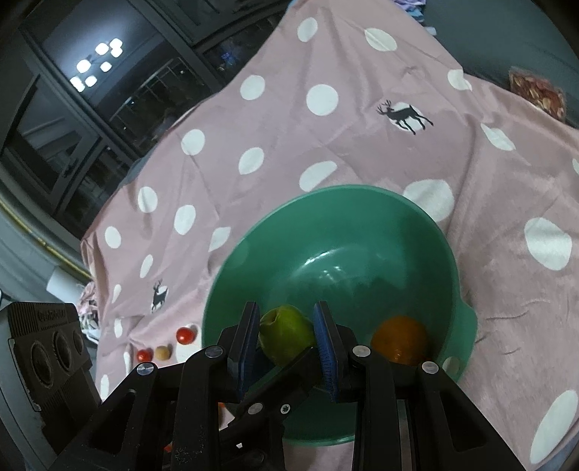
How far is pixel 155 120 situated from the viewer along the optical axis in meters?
0.977

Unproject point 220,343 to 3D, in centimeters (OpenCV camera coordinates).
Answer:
(-2.8, 4.3, 8.3)

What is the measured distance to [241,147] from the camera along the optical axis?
0.483m

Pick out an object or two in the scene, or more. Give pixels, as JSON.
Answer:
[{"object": "dark window", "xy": [99, 84]}]

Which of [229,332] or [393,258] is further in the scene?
[393,258]

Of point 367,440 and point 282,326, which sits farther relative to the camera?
point 282,326

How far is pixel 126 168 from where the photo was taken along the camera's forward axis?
0.995 meters

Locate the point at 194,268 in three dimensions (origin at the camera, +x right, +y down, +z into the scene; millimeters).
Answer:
(-170, 58, 392)

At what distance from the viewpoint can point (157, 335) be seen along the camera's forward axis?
33.1 centimetres

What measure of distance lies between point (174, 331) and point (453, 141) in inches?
20.92

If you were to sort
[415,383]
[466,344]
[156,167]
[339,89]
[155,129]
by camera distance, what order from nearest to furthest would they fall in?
1. [415,383]
2. [466,344]
3. [339,89]
4. [156,167]
5. [155,129]

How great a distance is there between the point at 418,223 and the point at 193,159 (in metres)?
0.510

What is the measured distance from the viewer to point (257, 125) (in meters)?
0.470

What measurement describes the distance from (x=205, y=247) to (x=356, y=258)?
0.943ft

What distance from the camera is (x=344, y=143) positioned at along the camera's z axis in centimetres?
37.6

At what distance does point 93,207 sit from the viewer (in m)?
1.031

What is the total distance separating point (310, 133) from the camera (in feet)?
1.389

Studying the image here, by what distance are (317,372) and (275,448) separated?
4.6 cm
